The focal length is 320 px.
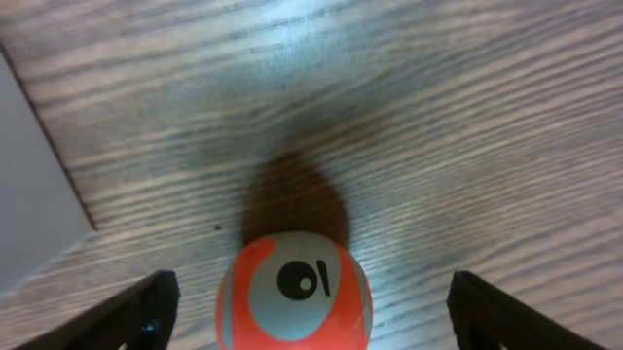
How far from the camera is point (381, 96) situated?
129 millimetres

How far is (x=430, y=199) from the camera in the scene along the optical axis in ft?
0.465

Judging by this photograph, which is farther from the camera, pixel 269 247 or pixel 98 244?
pixel 98 244

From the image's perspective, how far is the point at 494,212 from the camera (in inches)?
5.65

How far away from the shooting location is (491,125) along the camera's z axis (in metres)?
0.133

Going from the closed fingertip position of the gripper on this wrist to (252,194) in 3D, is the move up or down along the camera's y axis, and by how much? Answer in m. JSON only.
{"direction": "up", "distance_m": 0.025}

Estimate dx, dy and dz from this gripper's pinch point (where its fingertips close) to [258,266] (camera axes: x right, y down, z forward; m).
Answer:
(-0.016, -0.004, 0.009)

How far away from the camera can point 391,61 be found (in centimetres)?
12.6

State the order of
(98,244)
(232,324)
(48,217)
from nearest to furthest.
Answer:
(232,324)
(48,217)
(98,244)

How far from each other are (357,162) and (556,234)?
0.333 feet

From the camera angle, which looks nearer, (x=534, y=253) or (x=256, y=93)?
(x=256, y=93)

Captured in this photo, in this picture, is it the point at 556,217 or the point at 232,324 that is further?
the point at 556,217

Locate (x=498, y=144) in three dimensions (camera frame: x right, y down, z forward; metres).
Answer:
(0.082, -0.013, 0.135)

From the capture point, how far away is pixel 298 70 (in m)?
0.127

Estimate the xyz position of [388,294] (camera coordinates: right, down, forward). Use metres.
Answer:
(0.039, 0.059, 0.154)

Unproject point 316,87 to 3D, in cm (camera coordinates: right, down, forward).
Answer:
(0.3, -3.5, 12.8)

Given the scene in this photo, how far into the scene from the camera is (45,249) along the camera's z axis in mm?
120

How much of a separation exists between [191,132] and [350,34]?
0.250 ft

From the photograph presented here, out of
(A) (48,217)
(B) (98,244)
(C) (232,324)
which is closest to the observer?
(C) (232,324)

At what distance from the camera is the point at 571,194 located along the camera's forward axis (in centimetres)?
14.2

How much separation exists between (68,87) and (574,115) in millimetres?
211

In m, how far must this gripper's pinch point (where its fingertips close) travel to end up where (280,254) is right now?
0.016

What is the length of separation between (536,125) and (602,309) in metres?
0.105

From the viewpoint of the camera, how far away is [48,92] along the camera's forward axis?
0.128 metres

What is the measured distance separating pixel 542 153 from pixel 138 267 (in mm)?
191

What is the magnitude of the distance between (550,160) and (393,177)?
6.9 cm

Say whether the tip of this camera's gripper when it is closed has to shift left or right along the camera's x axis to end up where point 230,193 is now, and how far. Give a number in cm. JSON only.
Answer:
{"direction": "left", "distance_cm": 3.4}
